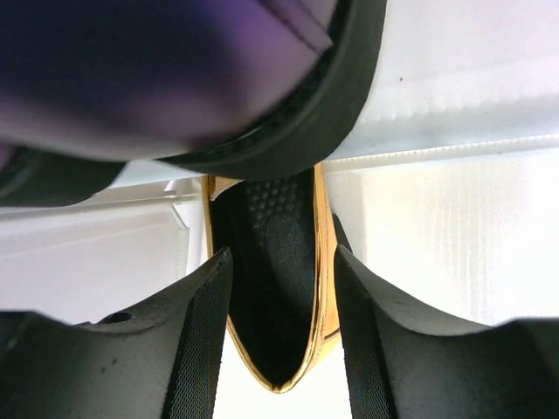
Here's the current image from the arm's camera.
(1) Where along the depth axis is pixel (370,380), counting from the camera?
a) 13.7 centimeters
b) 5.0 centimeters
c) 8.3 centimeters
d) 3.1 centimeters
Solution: c
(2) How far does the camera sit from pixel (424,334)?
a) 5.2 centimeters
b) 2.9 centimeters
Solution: a
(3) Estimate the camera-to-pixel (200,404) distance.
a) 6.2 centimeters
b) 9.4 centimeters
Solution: b
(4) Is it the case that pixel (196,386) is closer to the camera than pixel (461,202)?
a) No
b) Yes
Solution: b
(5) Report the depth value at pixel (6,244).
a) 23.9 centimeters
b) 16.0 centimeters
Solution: b
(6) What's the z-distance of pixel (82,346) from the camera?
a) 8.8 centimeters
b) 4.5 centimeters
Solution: b
